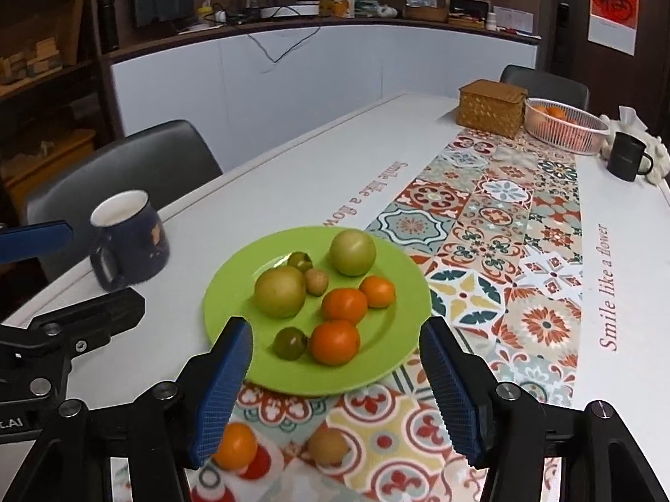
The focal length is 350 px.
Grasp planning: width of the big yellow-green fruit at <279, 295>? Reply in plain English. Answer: Approximately 4.7 cm.
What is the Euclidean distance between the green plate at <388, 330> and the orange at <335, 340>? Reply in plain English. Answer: Close to 6.1 cm.
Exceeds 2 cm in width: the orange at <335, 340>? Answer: Yep
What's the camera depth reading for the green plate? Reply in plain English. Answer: Roughly 30.2 cm.
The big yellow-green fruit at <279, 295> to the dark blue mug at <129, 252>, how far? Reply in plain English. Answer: 19.1 cm
